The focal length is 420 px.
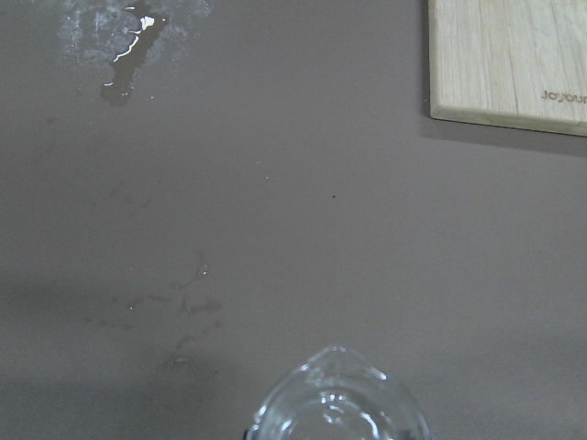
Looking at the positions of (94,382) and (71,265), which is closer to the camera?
(94,382)

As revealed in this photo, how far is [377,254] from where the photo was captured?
29.6 cm

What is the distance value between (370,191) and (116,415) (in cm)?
22.2

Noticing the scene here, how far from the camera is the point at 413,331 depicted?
10.78 inches

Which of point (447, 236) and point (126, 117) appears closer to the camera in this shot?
point (447, 236)

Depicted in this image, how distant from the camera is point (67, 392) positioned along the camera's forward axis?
0.253 metres

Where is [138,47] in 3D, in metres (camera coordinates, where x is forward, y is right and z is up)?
(0.374, -0.138, 0.151)

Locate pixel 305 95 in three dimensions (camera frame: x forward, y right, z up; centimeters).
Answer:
(35.5, 0.9, 10.3)

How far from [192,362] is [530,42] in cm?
37.6

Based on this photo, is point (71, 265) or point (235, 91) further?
point (235, 91)

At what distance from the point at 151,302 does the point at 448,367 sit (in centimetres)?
19.4

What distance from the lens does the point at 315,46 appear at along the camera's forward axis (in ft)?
1.245

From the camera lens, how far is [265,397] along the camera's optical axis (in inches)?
10.02

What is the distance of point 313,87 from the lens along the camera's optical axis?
35.9 cm

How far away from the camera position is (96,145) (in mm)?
328

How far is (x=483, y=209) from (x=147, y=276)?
0.245m

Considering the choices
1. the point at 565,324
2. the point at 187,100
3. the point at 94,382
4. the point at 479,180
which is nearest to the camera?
the point at 94,382

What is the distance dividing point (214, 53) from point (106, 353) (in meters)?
0.258

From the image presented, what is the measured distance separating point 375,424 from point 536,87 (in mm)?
291

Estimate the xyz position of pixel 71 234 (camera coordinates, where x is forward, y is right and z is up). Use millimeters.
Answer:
(296, -156, -11)

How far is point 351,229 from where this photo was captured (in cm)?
30.3

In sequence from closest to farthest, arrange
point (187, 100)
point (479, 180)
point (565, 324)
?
point (565, 324)
point (479, 180)
point (187, 100)

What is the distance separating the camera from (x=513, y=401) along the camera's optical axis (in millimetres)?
258
